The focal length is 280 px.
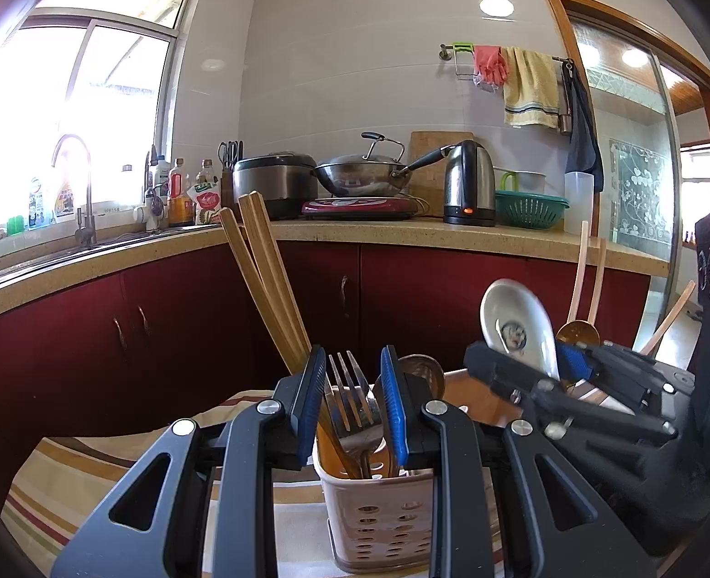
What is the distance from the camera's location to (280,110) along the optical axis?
118.1 cm

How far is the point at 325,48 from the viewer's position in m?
0.995

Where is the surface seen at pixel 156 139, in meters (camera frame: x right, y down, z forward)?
(-0.929, -0.697, 0.933)

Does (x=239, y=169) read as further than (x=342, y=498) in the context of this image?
Yes

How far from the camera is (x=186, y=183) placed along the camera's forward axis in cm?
87.6

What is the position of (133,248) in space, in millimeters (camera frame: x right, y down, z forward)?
(-429, -76, 415)

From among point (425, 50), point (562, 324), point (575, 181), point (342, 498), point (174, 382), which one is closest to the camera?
point (342, 498)

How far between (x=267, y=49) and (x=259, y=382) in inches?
66.00

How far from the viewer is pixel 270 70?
1.127 meters

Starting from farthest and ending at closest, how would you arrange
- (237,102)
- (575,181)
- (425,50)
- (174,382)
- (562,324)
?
(237,102) → (425,50) → (575,181) → (174,382) → (562,324)

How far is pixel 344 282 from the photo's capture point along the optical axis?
0.655 meters

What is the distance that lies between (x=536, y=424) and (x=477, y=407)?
9.3 centimetres

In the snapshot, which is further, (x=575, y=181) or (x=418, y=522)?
(x=575, y=181)

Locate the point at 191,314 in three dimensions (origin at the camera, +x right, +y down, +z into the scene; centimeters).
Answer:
(-38.8, 6.3, 58.6)

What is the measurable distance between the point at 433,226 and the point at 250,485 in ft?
1.984

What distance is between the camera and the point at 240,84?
3.953 feet

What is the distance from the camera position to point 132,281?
427 mm

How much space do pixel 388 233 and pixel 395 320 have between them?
0.638 ft

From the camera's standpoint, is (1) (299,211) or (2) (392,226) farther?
(1) (299,211)

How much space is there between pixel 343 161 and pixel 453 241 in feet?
1.387

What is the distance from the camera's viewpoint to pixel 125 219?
30.98 inches

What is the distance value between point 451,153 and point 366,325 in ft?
1.582

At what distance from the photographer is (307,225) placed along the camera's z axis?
64.1 cm
